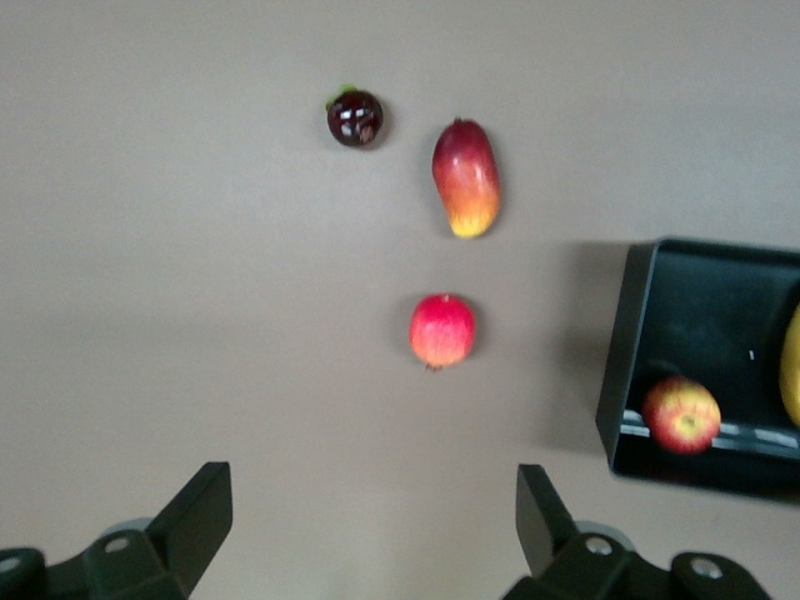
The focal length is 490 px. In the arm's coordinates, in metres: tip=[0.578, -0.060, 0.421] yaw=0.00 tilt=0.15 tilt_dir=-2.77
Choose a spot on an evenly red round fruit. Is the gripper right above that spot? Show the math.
Evenly red round fruit: at (443, 330)
Spot straight below the gripper: (441, 315)
Error right in the picture ≈ 0.001 m
Error up in the picture ≈ -0.015 m
Picture right, in the arm's axes = (cos(yaw), sin(yaw)) = (cos(0.00), sin(0.00)) = (1.000, 0.000)
Picture up, in the arm's axes = (-sin(yaw), cos(yaw)) = (0.000, 1.000)
Move = error right * picture right + error up * picture up = 0.001 * (1.000, 0.000) + (-0.015) * (0.000, 1.000) = (0.001, -0.015) m
New position = tip + move = (0.578, -0.060) + (0.001, -0.015) = (0.579, -0.075) m
Length of the move = sqrt(0.001^2 + (-0.015)^2) = 0.015 m
Lined up (within 0.02 m)? 0.015 < 0.02, so yes
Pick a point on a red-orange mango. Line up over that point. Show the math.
Red-orange mango: at (466, 176)
Spot straight below the gripper: (441, 315)
Error right in the picture ≈ 0.026 m
Error up in the picture ≈ 0.143 m
Picture right, in the arm's axes = (cos(yaw), sin(yaw)) = (cos(0.00), sin(0.00)) = (1.000, 0.000)
Picture up, in the arm's axes = (-sin(yaw), cos(yaw)) = (0.000, 1.000)
Move = error right * picture right + error up * picture up = 0.026 * (1.000, 0.000) + 0.143 * (0.000, 1.000) = (0.026, 0.143) m
New position = tip + move = (0.578, -0.060) + (0.026, 0.143) = (0.604, 0.083) m
Length of the move = sqrt(0.026^2 + 0.143^2) = 0.145 m
Lined up before moving (within 0.02 m)? 0.145 >= 0.02, so no
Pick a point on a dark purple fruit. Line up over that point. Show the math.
Dark purple fruit: at (356, 119)
Spot straight below the gripper: (441, 315)
Error right in the picture ≈ -0.089 m
Error up in the picture ≈ 0.207 m
Picture right, in the arm's axes = (cos(yaw), sin(yaw)) = (cos(0.00), sin(0.00)) = (1.000, 0.000)
Picture up, in the arm's axes = (-sin(yaw), cos(yaw)) = (0.000, 1.000)
Move = error right * picture right + error up * picture up = -0.089 * (1.000, 0.000) + 0.207 * (0.000, 1.000) = (-0.089, 0.207) m
New position = tip + move = (0.578, -0.060) + (-0.089, 0.207) = (0.489, 0.147) m
Length of the move = sqrt((-0.089)^2 + 0.207^2) = 0.225 m
Lined up before moving (within 0.02 m)? 0.225 >= 0.02, so no
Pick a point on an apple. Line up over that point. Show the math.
Apple: at (683, 415)
Spot straight below the gripper: (441, 315)
Error right in the picture ≈ 0.247 m
Error up in the picture ≈ -0.103 m
Picture right, in the arm's axes = (cos(yaw), sin(yaw)) = (cos(0.00), sin(0.00)) = (1.000, 0.000)
Picture up, in the arm's axes = (-sin(yaw), cos(yaw)) = (0.000, 1.000)
Move = error right * picture right + error up * picture up = 0.247 * (1.000, 0.000) + (-0.103) * (0.000, 1.000) = (0.247, -0.103) m
New position = tip + move = (0.578, -0.060) + (0.247, -0.103) = (0.825, -0.163) m
Length of the move = sqrt(0.247^2 + (-0.103)^2) = 0.268 m
Lined up before moving (within 0.02 m)? 0.268 >= 0.02, so no
